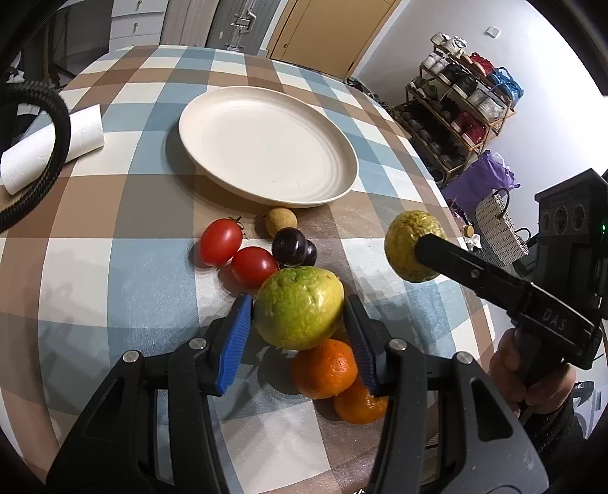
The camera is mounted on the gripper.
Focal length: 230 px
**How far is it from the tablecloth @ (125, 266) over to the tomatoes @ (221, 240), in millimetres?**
75 mm

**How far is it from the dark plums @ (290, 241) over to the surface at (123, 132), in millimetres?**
216 mm

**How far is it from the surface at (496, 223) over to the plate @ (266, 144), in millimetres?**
1018 mm

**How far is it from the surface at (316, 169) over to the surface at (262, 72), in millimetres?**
279 mm

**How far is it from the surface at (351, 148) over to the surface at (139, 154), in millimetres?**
237 mm

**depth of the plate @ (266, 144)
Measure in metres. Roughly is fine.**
0.24 m

